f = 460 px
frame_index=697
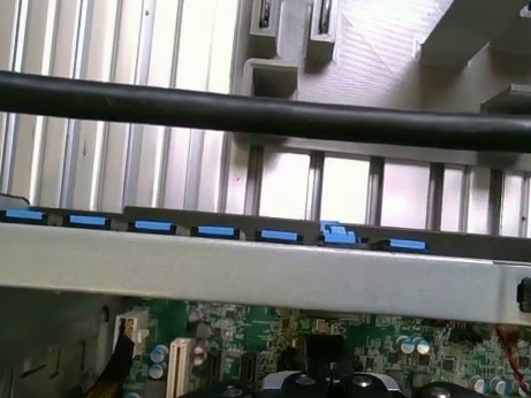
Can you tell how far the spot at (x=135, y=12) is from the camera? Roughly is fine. The camera is 31 cm from the spot at (x=135, y=12).
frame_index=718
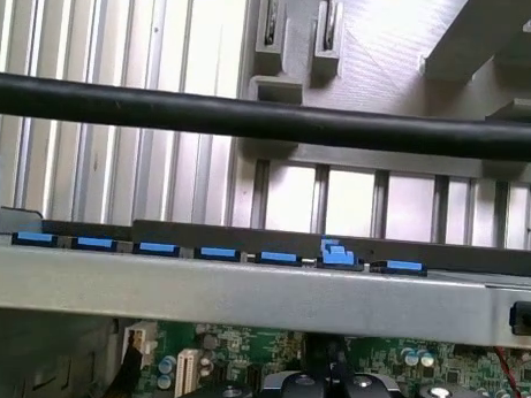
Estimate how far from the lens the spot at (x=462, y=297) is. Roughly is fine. Looks like 12 cm.
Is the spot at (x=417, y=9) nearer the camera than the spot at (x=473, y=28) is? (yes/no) no
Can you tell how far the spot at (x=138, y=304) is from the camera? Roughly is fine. About 12 cm.
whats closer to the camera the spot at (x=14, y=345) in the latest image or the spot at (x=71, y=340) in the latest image The spot at (x=14, y=345) in the latest image sits closer.
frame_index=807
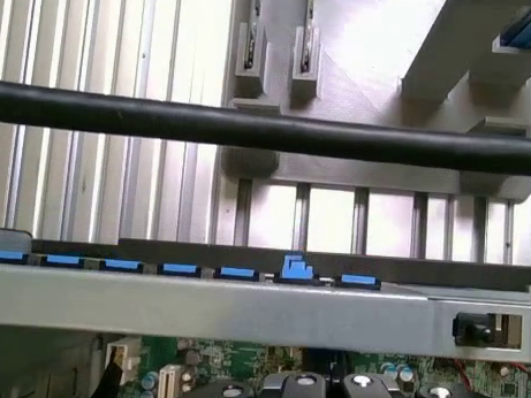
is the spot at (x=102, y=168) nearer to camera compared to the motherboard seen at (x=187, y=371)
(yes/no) no
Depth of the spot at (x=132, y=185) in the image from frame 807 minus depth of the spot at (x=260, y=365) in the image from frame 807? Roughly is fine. It's 4 cm farther away.
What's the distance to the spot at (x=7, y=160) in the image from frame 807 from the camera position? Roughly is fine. The camera is 32 cm from the spot at (x=7, y=160) in the image from frame 807.
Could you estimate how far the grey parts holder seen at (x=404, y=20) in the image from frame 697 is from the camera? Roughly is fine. It's 30 cm away.
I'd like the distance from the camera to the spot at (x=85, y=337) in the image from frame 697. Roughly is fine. That's 23 cm.
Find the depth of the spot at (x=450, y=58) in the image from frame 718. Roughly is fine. Around 27 cm.
